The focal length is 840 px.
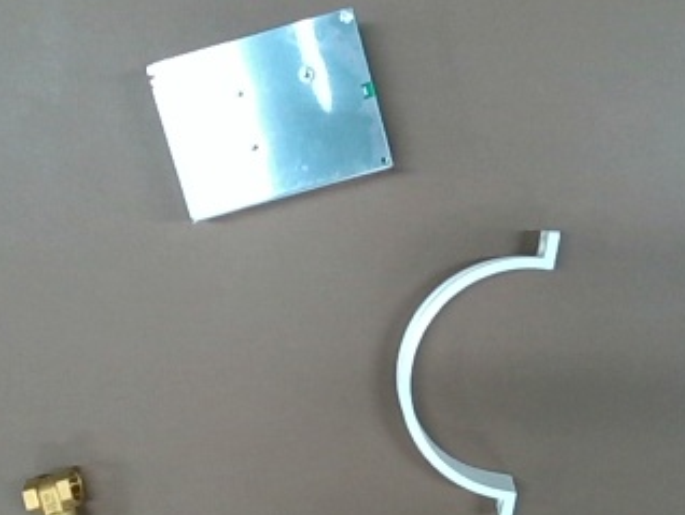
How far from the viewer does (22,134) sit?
553 millimetres

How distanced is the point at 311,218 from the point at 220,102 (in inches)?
3.90

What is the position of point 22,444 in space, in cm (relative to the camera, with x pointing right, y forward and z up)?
(-22.5, 57.3, -13.2)

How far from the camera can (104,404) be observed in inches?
22.50

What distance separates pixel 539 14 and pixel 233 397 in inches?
12.83

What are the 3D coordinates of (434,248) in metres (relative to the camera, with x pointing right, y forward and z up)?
(0.061, 0.566, 0.005)

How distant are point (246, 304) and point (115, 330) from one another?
0.302ft

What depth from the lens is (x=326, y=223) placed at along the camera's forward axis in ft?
1.847

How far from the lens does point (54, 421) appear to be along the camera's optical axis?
57.2 cm

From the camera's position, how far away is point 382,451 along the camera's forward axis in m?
0.579

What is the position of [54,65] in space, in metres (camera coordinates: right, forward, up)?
(-0.188, 0.549, 0.124)

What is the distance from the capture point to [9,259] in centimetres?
56.0

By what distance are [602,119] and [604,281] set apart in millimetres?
108

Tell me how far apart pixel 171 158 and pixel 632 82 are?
30.7cm

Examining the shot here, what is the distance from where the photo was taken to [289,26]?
0.511 meters

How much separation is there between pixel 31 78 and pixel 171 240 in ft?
0.454

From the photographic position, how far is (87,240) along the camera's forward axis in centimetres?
56.0

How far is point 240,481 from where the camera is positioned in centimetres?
57.9
